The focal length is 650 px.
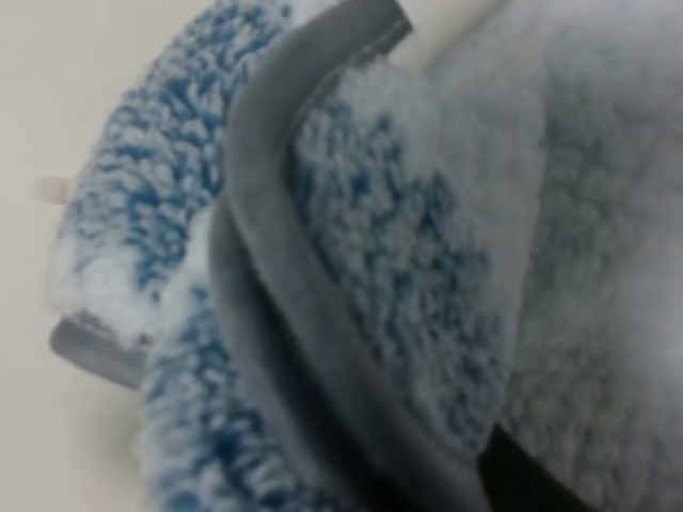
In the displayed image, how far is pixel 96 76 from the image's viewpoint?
0.140 metres

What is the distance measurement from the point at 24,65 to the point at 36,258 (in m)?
0.040

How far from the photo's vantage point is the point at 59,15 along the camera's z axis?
137 millimetres

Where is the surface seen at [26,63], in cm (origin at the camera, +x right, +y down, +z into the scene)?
(-6.5, -3.9, 13.6)

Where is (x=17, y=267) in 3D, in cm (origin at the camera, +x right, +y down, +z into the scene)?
(-6.9, 0.3, 14.0)

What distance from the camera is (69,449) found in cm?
14.7

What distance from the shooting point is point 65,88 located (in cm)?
13.8

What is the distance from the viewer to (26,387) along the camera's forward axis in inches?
5.63

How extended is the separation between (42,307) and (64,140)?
0.120ft

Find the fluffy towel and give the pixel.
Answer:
(428, 245)

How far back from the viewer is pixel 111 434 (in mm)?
149

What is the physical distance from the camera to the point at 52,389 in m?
0.145

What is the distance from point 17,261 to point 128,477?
0.180ft

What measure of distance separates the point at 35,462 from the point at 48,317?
33 mm

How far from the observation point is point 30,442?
0.144 meters
